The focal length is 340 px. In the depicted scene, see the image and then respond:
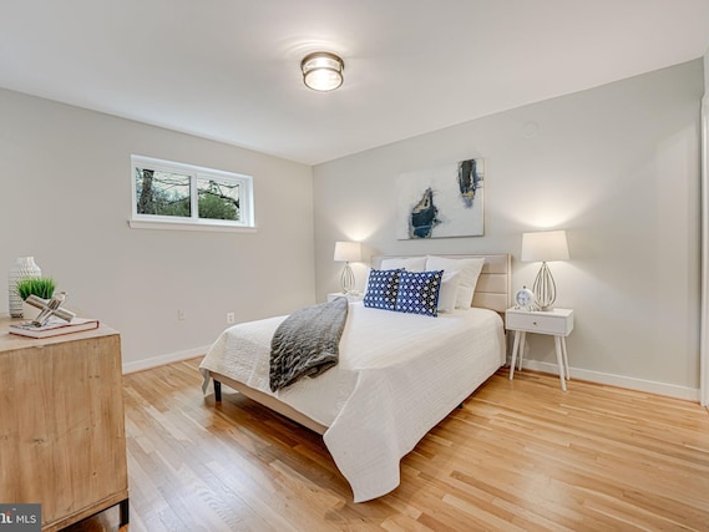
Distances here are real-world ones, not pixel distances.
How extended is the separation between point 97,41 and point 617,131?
3.65 metres

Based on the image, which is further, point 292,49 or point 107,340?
point 292,49

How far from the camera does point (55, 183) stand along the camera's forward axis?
277 centimetres

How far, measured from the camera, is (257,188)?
4229 millimetres

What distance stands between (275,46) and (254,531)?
2.54 metres

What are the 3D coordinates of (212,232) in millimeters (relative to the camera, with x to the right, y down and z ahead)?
(-1584, -376, 3793)

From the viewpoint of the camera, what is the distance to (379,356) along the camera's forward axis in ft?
5.84

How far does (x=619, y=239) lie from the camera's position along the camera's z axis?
2673 millimetres

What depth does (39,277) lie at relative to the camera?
170cm

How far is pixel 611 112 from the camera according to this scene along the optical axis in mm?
2679

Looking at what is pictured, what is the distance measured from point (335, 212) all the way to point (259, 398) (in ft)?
9.66

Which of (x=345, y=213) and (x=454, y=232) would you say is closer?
(x=454, y=232)

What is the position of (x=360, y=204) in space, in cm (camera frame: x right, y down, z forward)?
(8, -78, 436)

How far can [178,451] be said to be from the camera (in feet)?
6.29

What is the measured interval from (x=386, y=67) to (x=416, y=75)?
9.9 inches

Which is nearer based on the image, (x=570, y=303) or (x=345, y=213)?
(x=570, y=303)

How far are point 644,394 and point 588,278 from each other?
3.07 ft

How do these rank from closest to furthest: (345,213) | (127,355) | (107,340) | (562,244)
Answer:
1. (107,340)
2. (562,244)
3. (127,355)
4. (345,213)

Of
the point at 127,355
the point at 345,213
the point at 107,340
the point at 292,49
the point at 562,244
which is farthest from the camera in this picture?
the point at 345,213

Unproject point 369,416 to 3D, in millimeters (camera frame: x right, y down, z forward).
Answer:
(69, 686, 1548)

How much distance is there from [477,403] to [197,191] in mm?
3460

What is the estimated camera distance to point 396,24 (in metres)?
1.92

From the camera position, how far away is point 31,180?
267cm
